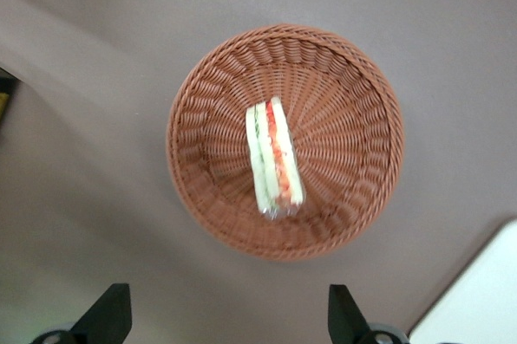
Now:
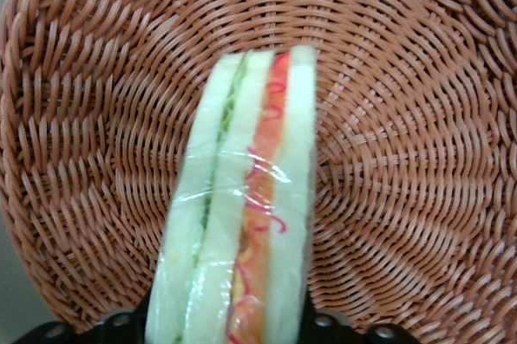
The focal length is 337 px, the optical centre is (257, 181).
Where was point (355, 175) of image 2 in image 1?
[306, 140]
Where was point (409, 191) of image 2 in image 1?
[329, 142]
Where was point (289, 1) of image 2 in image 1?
[263, 82]
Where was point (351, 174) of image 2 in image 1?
[305, 140]
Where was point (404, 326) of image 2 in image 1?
[345, 198]
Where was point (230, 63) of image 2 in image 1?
[251, 111]
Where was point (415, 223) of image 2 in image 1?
[336, 154]
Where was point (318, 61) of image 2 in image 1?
[280, 101]
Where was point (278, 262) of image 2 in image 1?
[280, 165]
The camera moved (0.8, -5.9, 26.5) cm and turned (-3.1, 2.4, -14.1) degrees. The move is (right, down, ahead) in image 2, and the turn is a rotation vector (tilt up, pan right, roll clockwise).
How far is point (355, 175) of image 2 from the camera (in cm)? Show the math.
In image 1: (306, 140)
Lens distortion: small
Corrected for the turn = (306, 140) rotated by (3.1, -2.4, 14.1) degrees = (303, 133)
Shift in x = 303 - 355 = -52 px
Pixels from centre = 303 - 257 = 46 px
Depth = (focal length * move right - pixels from centre * move ahead) / shift = (337 * 0.8 - 46 * 26.5) / (-52) = (269.6 - 1219) / (-52) = -949.4 / (-52) = 18.3 cm
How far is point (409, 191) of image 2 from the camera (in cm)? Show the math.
In image 1: (329, 142)
Lens distortion: small
Corrected for the turn = (329, 142) rotated by (3.1, -2.4, 14.1) degrees = (324, 141)
Shift in x = 324 - 409 = -85 px
Pixels from centre = 324 - 257 = 67 px
Depth = (focal length * move right - pixels from centre * move ahead) / shift = (337 * 0.8 - 67 * 26.5) / (-85) = (269.6 - 1775.5) / (-85) = -1505.9 / (-85) = 17.7 cm
